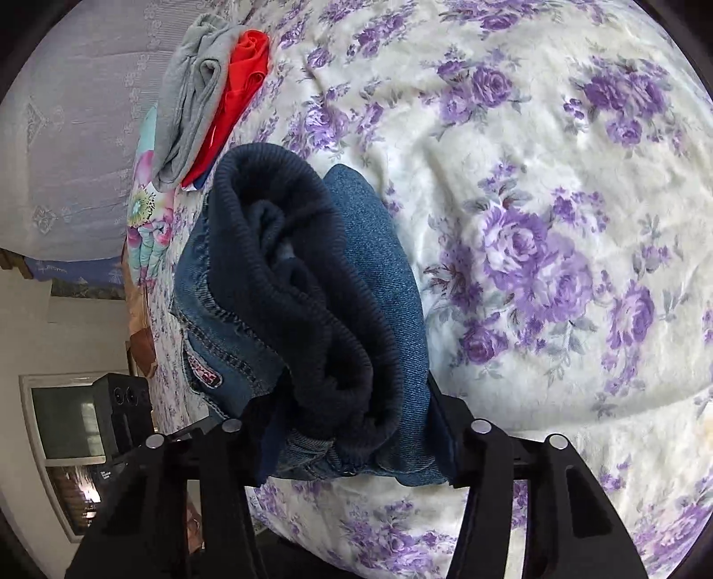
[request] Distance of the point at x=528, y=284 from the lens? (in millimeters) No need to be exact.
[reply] roughly 85 millimetres
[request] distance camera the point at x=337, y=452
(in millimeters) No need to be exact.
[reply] roughly 97 millimetres
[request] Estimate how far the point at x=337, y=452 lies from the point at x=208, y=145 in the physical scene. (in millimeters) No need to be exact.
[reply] roughly 381 millimetres
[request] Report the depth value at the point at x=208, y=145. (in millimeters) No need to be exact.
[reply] roughly 285 millimetres
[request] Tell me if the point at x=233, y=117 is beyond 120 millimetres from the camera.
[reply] yes
